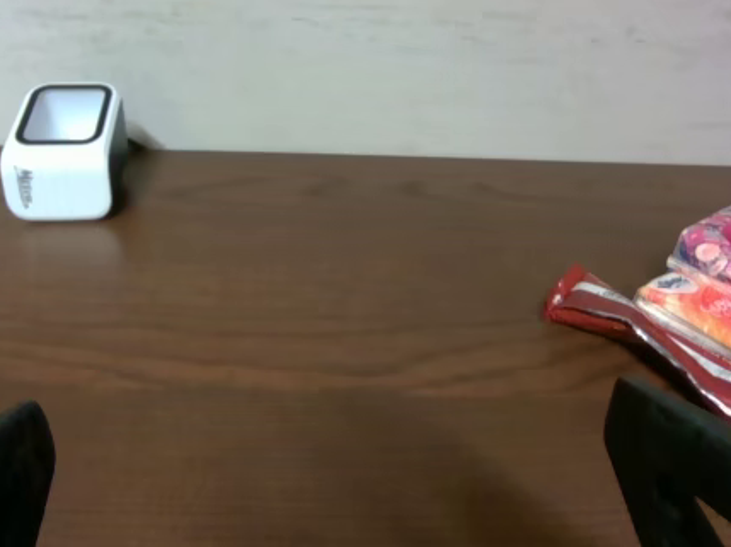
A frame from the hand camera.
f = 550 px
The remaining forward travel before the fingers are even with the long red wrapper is 9.4 inches.
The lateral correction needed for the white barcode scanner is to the left.
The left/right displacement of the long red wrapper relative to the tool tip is 7.0 inches to the right.
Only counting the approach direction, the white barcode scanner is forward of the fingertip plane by 14.6 inches.
